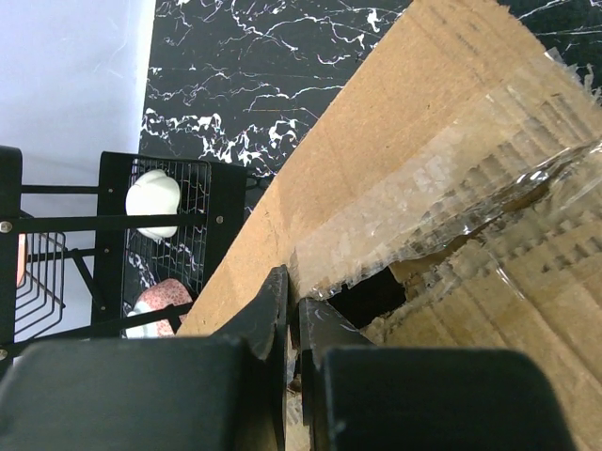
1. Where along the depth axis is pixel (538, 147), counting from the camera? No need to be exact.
approx. 86 mm
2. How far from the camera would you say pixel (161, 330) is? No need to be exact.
approx. 454 mm
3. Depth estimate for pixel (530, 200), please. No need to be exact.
approx. 91 mm
